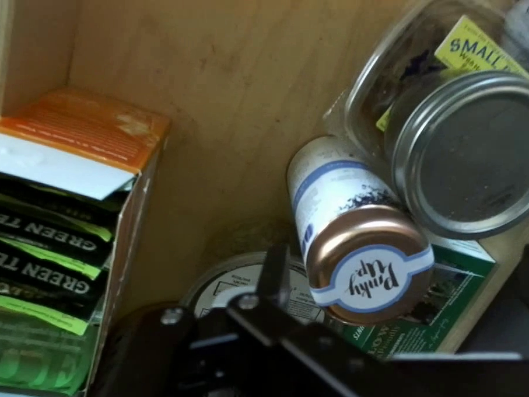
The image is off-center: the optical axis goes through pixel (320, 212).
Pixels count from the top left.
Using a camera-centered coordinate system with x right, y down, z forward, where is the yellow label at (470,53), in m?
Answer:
(0.087, -0.092, 0.249)
